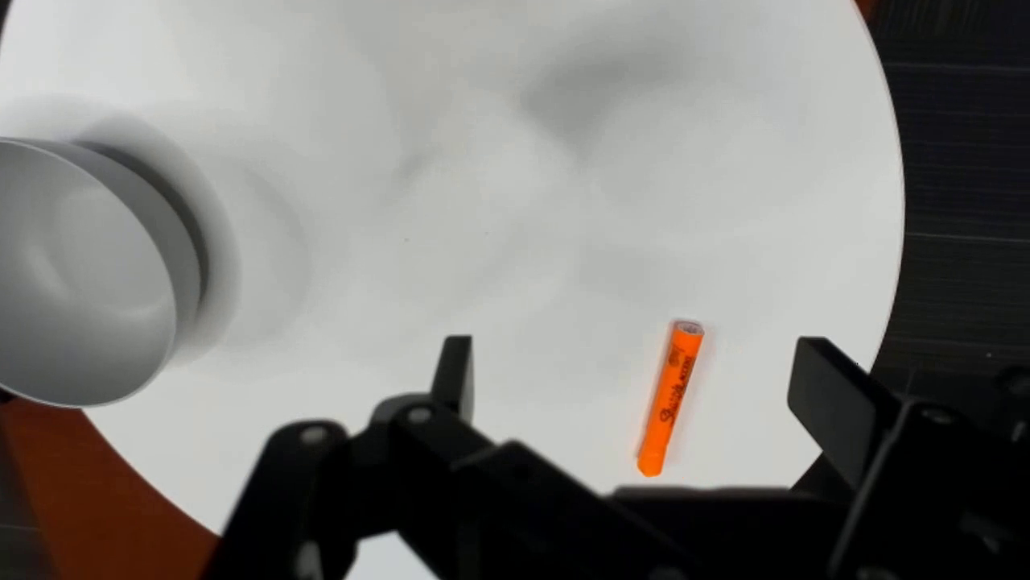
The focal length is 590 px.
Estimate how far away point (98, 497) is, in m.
1.33
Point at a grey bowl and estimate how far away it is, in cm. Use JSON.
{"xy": [88, 278], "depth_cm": 41.4}
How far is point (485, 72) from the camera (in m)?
0.34
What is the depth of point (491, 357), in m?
0.41
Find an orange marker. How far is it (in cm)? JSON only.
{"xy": [669, 398], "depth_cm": 39.4}
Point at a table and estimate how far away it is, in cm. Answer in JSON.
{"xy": [498, 273], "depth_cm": 38.8}
